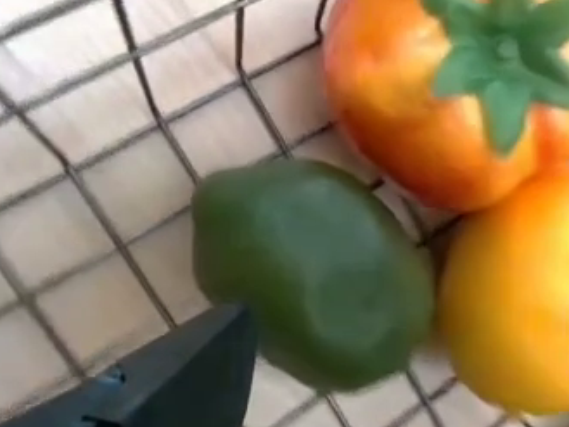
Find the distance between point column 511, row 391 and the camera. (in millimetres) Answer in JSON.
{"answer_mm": 157}
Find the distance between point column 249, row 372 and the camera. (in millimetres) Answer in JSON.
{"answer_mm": 104}
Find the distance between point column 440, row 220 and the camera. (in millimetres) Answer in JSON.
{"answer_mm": 193}
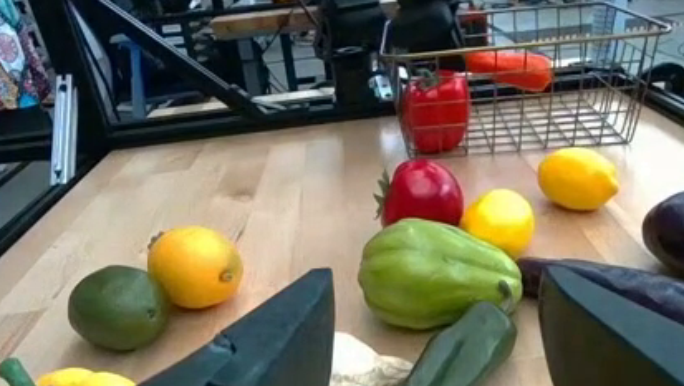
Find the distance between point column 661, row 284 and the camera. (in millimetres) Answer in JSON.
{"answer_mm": 292}
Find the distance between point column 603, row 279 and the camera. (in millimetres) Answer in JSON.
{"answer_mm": 308}
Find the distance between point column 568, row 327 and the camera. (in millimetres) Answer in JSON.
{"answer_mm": 90}
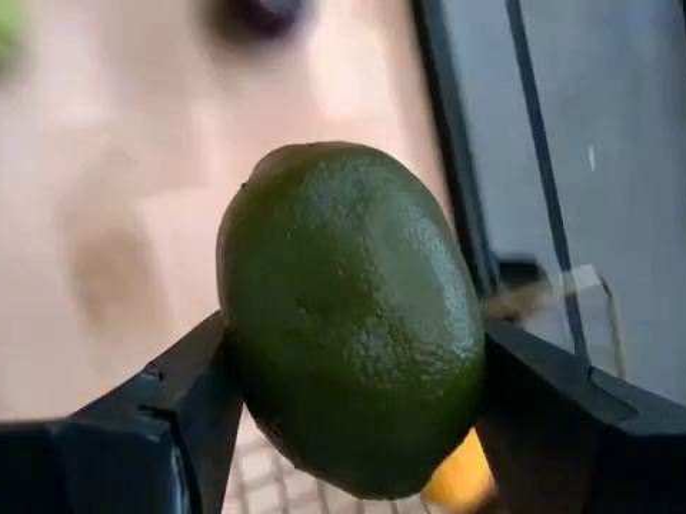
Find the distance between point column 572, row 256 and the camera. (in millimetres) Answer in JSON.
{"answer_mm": 1760}
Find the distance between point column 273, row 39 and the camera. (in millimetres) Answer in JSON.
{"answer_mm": 288}
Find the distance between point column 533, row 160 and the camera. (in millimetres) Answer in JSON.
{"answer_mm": 1665}
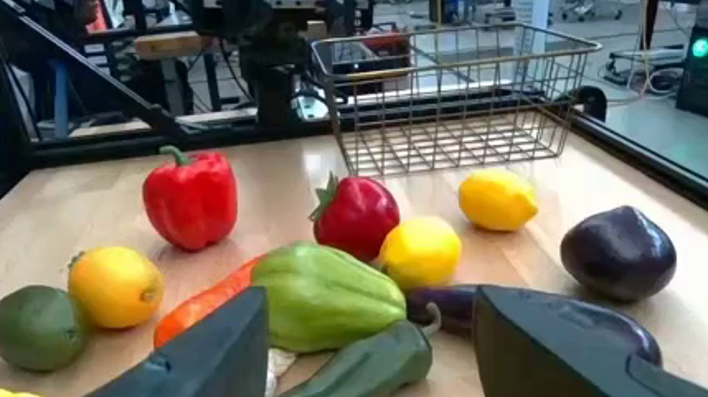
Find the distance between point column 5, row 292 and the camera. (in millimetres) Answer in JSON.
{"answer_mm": 432}
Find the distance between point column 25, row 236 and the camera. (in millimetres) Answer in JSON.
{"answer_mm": 527}
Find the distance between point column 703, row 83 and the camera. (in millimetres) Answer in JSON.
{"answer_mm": 3397}
